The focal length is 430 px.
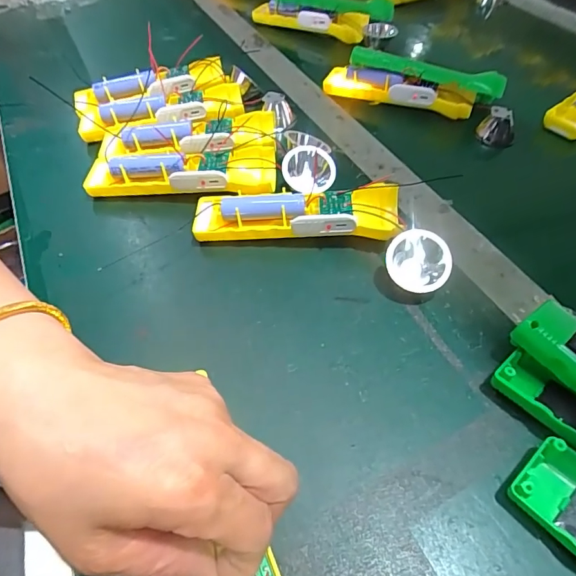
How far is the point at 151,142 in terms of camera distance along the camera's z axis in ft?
1.31

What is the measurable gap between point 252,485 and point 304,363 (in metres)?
0.12

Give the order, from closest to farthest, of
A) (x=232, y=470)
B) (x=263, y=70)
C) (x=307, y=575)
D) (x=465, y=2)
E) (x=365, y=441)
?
(x=232, y=470) < (x=307, y=575) < (x=365, y=441) < (x=263, y=70) < (x=465, y=2)

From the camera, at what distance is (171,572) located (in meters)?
0.17

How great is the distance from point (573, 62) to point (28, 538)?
0.95 metres

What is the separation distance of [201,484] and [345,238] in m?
0.23

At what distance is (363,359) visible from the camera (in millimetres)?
285

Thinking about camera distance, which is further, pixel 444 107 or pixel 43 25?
pixel 43 25

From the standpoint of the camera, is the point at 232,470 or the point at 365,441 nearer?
the point at 232,470

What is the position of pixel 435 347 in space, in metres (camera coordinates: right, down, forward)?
(0.100, 0.040, 0.289)

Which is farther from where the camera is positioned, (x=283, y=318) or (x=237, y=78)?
(x=237, y=78)

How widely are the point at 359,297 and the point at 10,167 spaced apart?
0.36 m

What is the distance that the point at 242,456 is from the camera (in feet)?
0.56

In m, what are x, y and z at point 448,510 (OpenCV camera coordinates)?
(0.086, 0.119, 0.228)

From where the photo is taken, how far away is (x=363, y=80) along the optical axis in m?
0.49

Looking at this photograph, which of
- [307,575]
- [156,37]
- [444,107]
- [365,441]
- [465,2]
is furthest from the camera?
[465,2]

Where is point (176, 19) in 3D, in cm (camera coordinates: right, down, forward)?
(-16.3, -39.2, 62.4)

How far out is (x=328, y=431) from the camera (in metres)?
0.26

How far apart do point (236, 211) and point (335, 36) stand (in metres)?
0.40

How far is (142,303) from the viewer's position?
0.32 m

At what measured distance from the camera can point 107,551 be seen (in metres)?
0.16

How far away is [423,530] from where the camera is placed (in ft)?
0.73

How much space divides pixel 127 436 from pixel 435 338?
0.21m
